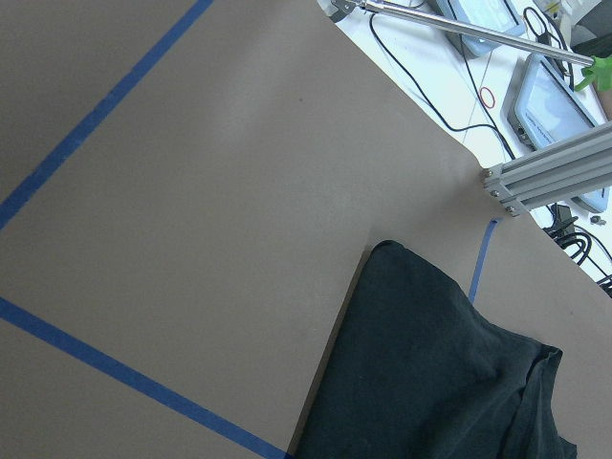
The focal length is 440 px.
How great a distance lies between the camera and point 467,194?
1.755 ft

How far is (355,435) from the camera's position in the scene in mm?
369

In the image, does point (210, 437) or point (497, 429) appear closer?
point (210, 437)

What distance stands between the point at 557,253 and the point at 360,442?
413 mm

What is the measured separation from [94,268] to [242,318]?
4.42 inches

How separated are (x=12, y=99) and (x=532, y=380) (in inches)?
22.36

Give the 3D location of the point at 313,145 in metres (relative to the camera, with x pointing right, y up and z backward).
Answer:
(0.006, 0.082, -0.425)

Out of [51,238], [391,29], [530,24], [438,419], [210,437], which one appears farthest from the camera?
[530,24]

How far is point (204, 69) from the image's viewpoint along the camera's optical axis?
0.38 metres

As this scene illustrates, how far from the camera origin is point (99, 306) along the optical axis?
293 millimetres

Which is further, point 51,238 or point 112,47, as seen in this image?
point 112,47

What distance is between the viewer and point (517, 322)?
52.8cm

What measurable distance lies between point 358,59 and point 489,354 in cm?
35.2

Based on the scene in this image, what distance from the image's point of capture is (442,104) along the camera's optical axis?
28.67 inches

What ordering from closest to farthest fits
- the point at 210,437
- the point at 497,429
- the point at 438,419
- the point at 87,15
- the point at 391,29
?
the point at 210,437
the point at 87,15
the point at 438,419
the point at 497,429
the point at 391,29

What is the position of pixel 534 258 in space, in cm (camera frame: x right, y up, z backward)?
(29.6, -3.5, -57.9)

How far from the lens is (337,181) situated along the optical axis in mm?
430

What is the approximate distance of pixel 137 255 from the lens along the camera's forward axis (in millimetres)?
314

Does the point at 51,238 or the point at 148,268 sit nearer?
the point at 51,238

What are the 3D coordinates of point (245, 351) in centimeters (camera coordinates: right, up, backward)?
(-4.7, -9.1, -34.0)

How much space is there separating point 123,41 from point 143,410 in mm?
275

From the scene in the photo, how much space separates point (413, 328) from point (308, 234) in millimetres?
143

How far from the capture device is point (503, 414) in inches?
18.67
